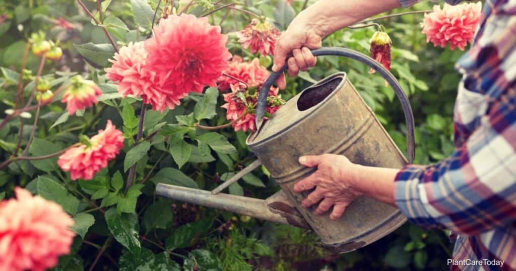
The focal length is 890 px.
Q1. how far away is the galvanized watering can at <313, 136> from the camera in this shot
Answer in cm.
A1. The camera is separated from the galvanized watering can at <313, 136> by 179.9 cm.

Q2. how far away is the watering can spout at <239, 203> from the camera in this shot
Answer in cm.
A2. The camera is separated from the watering can spout at <239, 203> by 197.5 cm.

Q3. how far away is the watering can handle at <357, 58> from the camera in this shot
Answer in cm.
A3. The camera is separated from the watering can handle at <357, 58> by 185.8 cm.

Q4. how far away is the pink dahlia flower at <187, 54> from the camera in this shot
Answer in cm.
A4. The camera is separated from the pink dahlia flower at <187, 54> by 178.0 cm.

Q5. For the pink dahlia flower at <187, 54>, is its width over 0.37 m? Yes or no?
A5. No

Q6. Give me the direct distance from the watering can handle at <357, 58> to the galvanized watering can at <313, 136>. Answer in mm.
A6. The vector from the watering can handle at <357, 58> to the galvanized watering can at <313, 136> has a length of 198 mm.

